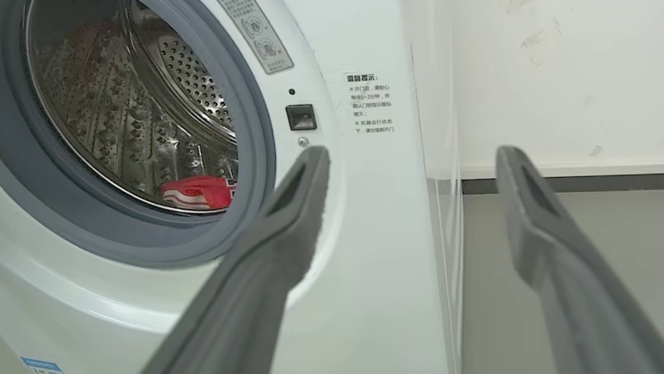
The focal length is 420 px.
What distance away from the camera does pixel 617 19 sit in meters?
0.714

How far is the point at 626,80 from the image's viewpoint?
763mm

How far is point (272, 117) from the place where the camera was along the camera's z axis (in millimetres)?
363

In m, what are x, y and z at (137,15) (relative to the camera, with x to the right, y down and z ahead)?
(-0.326, -0.291, 0.742)

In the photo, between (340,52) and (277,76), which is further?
(277,76)

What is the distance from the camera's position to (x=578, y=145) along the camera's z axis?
867mm

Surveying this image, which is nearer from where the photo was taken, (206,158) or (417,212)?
(417,212)

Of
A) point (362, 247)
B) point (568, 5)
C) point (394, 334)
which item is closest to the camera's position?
point (362, 247)

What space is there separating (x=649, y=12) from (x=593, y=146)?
0.984 ft

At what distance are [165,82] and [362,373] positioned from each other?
1.959 ft

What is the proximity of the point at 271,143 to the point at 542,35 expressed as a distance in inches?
26.53

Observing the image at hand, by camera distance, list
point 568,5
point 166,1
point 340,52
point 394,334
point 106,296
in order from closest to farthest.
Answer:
point 340,52 → point 166,1 → point 394,334 → point 106,296 → point 568,5

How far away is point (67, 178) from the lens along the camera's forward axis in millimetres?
555

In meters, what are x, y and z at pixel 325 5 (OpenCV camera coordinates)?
(-0.006, -0.121, 0.276)

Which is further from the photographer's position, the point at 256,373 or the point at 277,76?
the point at 277,76

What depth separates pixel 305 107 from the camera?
34.5cm

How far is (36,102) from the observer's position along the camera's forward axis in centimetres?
54.4

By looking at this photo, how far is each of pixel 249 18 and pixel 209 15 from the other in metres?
0.033

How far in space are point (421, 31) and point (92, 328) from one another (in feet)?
1.738

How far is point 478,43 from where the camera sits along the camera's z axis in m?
0.827

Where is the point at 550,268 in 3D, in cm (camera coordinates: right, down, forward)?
(4.1, 1.6, 7.8)

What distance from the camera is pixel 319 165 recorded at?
0.105 meters

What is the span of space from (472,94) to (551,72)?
0.573 ft
